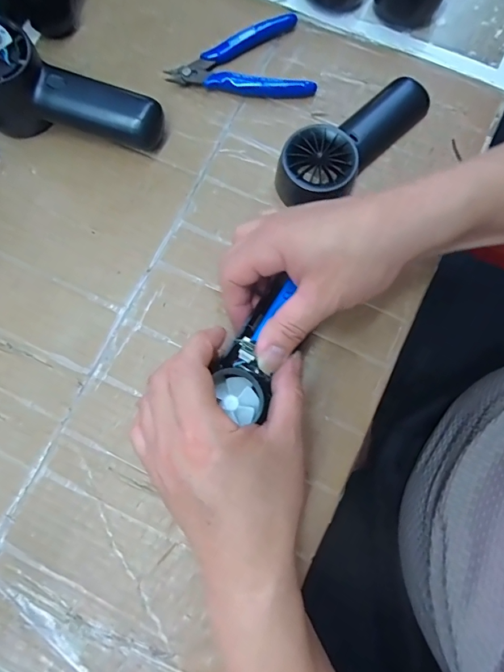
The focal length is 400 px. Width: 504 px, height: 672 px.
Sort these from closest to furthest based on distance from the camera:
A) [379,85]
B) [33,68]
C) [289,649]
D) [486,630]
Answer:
1. [289,649]
2. [486,630]
3. [33,68]
4. [379,85]

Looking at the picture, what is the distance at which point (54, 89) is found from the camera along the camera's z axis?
0.294 meters

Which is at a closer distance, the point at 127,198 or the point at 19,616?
the point at 19,616

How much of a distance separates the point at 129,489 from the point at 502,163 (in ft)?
1.011

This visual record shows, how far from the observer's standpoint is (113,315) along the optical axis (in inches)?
11.80

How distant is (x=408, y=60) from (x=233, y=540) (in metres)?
0.403

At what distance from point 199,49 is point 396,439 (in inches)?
15.80

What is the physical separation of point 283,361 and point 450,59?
0.320 m

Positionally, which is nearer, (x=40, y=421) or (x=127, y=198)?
(x=40, y=421)

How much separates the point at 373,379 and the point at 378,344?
27mm

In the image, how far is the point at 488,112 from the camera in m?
0.346

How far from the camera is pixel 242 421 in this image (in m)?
0.246

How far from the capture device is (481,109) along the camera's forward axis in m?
0.344

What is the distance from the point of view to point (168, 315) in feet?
0.987

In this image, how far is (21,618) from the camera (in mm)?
256

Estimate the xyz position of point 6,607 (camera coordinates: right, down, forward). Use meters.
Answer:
(-0.160, 0.176, 0.256)

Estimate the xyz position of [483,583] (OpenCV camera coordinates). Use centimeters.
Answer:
(14.3, 15.3, 25.3)

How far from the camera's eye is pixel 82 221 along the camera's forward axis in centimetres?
31.4

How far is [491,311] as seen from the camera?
0.479m

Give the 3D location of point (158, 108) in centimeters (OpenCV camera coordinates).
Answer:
(-7.5, -18.2, 31.6)

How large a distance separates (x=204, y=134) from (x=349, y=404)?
0.249 m

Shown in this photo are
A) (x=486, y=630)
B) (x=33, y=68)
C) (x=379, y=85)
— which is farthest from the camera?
(x=379, y=85)

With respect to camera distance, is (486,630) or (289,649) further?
(486,630)
